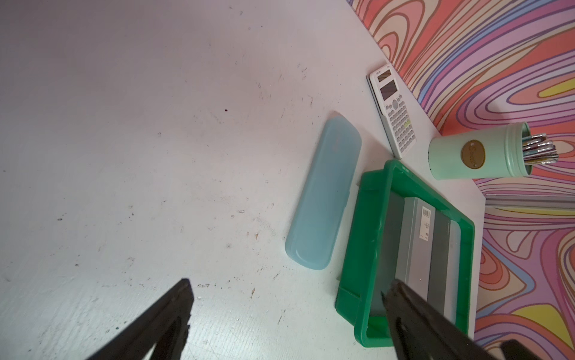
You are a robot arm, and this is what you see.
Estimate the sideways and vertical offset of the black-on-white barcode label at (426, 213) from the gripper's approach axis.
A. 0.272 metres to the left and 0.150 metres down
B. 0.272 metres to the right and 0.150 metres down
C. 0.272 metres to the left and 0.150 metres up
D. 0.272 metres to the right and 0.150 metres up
B.

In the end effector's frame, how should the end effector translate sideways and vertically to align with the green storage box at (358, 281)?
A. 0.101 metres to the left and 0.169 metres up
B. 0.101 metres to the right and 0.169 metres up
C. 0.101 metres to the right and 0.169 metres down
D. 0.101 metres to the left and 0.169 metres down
C.

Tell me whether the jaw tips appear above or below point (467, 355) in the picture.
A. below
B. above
B.

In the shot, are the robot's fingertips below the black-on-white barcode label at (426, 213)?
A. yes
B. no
A.

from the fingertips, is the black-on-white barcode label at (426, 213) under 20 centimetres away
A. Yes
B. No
B.

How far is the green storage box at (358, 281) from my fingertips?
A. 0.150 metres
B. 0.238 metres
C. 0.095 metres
B.

